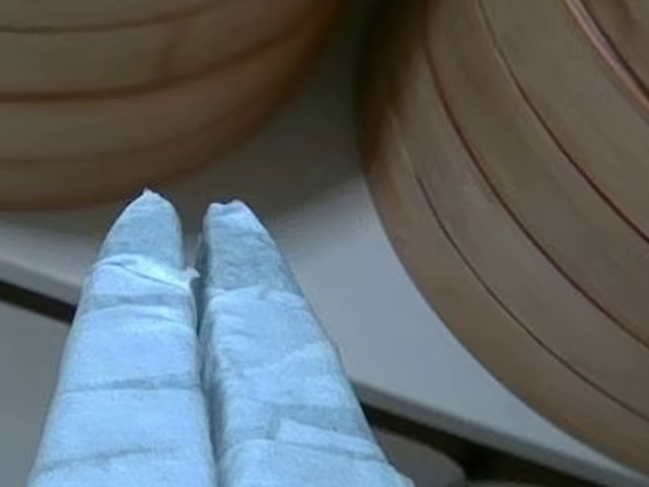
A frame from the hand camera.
<question>Looking at this photo, would you say the point at (147, 4) is nearer to the camera than the point at (403, 7)? (Y/N)</question>
<answer>Y</answer>
<question>Of the point at (273, 141) and the point at (230, 312), which lies nearer to the camera?</question>
<answer>point at (230, 312)</answer>
<question>From where this photo was taken, how far away is the point at (608, 439)? (in meters)</question>
<answer>0.387</answer>
<question>Report the depth value at the point at (265, 126). (in meters)</question>
<answer>0.412</answer>
